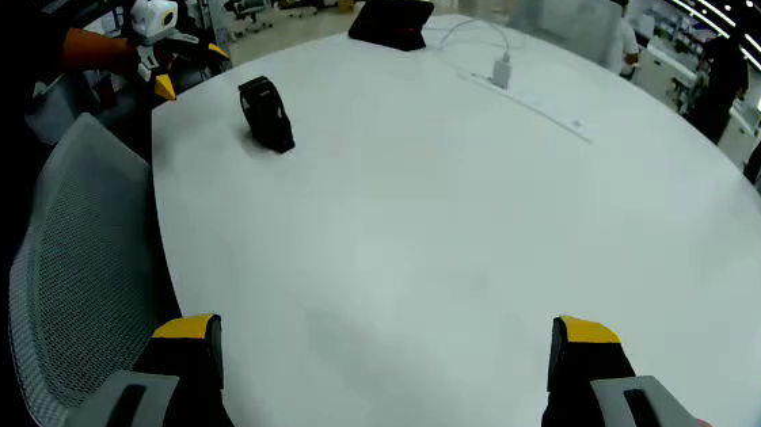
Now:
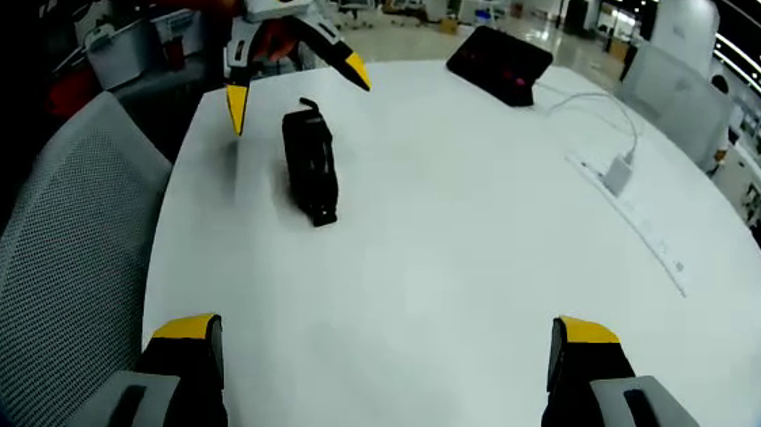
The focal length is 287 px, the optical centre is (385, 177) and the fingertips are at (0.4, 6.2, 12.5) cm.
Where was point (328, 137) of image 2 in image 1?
[276, 92]
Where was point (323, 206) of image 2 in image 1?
[283, 139]
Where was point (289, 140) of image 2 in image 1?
[248, 100]
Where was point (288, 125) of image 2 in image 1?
[243, 92]
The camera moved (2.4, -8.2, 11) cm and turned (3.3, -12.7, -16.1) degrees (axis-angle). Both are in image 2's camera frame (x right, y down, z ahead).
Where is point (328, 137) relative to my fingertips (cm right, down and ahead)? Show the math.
Match in image 1: (276, 92)
Lens distortion: too large to triangulate
Depth by eye ≈ 28.1 cm
Right of the camera = (x − centre x) × depth / focal length = (328 − 385) × 28.1 / 287 = -5.6 cm
Down from the camera = (y − centre y) × depth / focal length = (137 − 177) × 28.1 / 287 = -3.9 cm
Offset = (right, down, depth) − fingertips = (-5.6, -3.9, 28.1) − (0.4, 6.2, 12.5) = (-6.0, -10.1, 15.6) cm
Between the fingers? no
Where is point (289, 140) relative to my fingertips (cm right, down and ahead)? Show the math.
Match in image 1: (248, 100)
Lens distortion: too large to triangulate
Depth by eye ≈ 27.1 cm
Right of the camera ≈ -9.5 cm
Down from the camera ≈ -3.7 cm
Offset = (right, down, depth) − fingertips = (-9.5, -3.7, 27.1) − (0.4, 6.2, 12.5) = (-9.9, -9.9, 14.6) cm
Between the fingers? no
